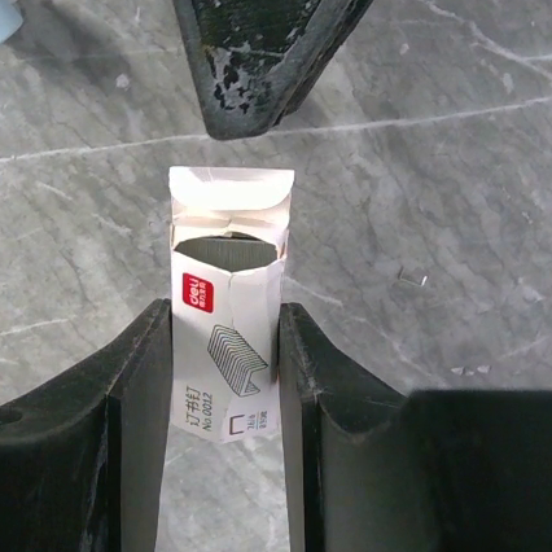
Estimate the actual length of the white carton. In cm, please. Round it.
Best guess, 7cm.

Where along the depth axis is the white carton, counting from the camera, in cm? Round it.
Close to 13cm.

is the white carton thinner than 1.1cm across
No.

